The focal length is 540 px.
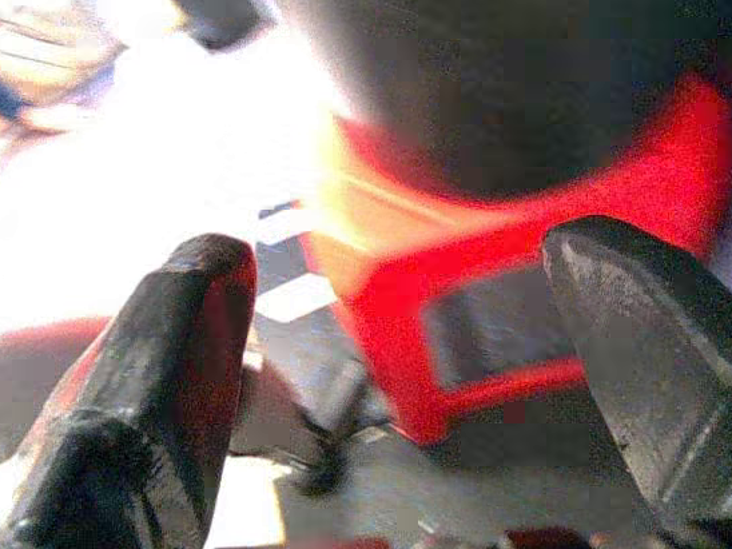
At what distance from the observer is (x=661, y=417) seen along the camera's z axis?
0.228 ft

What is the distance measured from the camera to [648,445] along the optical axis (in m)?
0.07

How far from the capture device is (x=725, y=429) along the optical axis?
60mm

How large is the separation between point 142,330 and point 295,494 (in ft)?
2.42

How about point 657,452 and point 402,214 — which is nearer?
point 657,452

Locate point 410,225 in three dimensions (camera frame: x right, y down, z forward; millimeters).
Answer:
(28, -30, 331)

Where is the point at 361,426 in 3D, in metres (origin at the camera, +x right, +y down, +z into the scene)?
(-0.006, 0.209, 0.744)

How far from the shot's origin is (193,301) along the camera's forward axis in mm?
70

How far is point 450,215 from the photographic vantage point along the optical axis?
1.055 feet

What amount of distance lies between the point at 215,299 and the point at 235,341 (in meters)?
0.01

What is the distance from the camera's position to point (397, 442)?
728 mm

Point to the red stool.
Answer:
[509,259]

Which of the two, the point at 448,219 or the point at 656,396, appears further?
the point at 448,219

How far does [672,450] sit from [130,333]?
0.07 metres

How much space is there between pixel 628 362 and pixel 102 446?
0.07 metres

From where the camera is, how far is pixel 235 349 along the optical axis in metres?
0.09

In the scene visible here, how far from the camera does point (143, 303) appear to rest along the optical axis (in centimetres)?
7.0

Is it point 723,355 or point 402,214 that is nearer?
point 723,355
